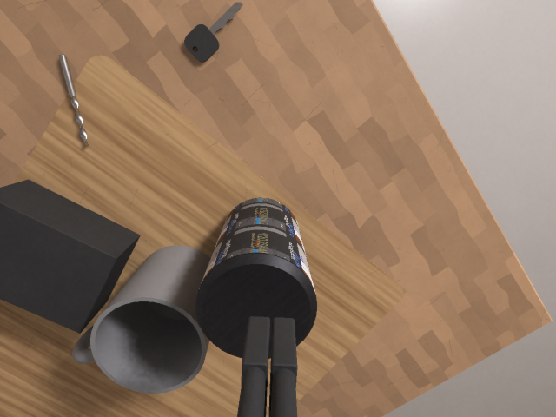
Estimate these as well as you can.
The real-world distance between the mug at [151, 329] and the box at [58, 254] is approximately 0.098 m.
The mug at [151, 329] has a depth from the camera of 0.290 m.
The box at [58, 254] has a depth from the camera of 0.246 m.
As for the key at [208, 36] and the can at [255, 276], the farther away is the key.
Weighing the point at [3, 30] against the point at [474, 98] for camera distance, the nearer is the point at [3, 30].
